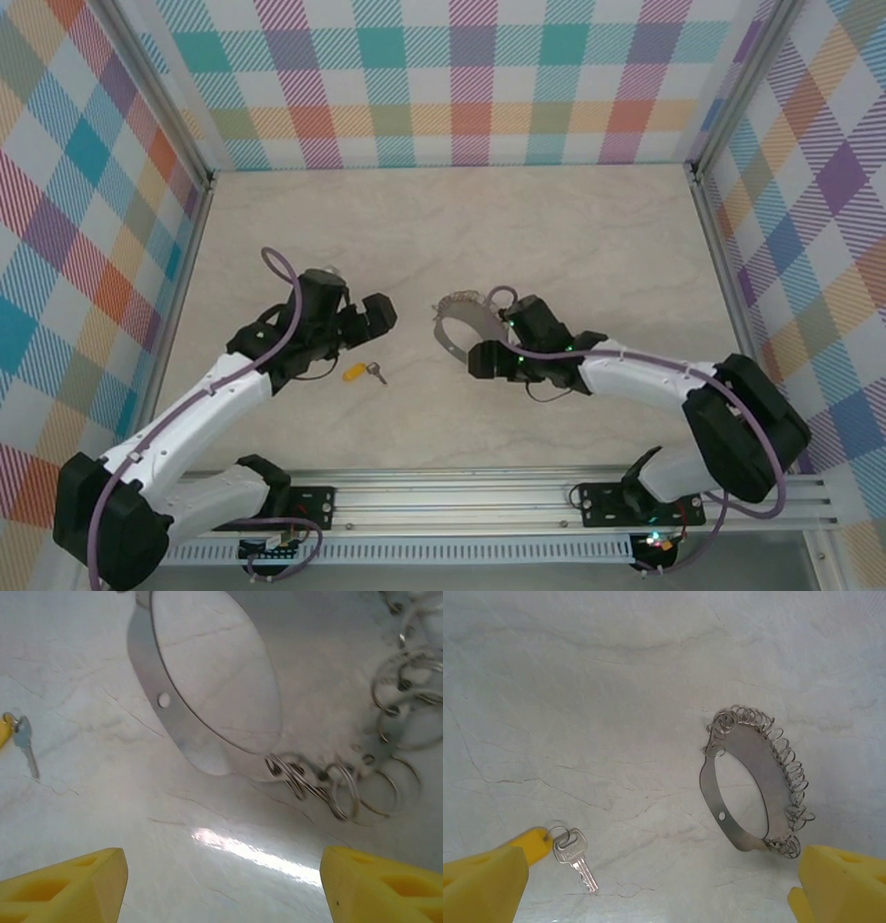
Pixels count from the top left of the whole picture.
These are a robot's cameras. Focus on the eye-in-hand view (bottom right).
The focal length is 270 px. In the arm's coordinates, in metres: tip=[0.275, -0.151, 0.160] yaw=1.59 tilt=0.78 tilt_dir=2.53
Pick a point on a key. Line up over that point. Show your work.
Key: at (573, 858)
Going straight down, the gripper lands at: (573, 826)
Offset right in the image ≈ 0.002 m
Offset up in the image ≈ -0.025 m
Image right, in the arm's axes = (cos(yaw), sin(yaw)) = (cos(1.59), sin(1.59)) = (-0.019, 1.000)
Image up, in the arm's axes = (-sin(yaw), cos(yaw)) = (-1.000, -0.019)
Move = offset right * image right + offset up * image up = 0.002 * (-0.019, 1.000) + (-0.025) * (-1.000, -0.019) = (0.025, 0.002) m
Goal = tip + move = (0.275, -0.151) + (0.025, 0.002) = (0.300, -0.149) m
Distance to move = sqrt(0.025^2 + 0.002^2) = 0.025 m
Lined up before moving (within 0.02 m)? 0.025 >= 0.02, so no
